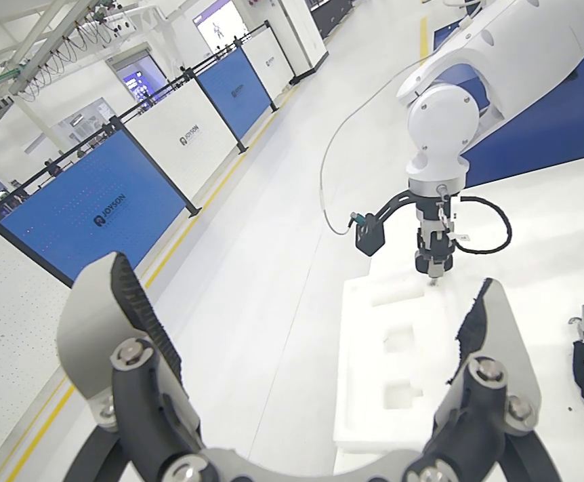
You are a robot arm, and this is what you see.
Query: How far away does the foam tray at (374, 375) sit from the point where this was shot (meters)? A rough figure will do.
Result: It's about 0.48 m away.
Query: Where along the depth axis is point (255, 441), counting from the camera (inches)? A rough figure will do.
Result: Looks like 49 in.
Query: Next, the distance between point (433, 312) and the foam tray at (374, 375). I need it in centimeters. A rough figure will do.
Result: I get 15 cm.
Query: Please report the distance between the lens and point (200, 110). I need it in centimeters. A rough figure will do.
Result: I'd estimate 418 cm.
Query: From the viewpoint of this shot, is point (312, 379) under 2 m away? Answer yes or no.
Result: yes
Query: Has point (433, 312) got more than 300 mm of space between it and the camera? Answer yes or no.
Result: yes
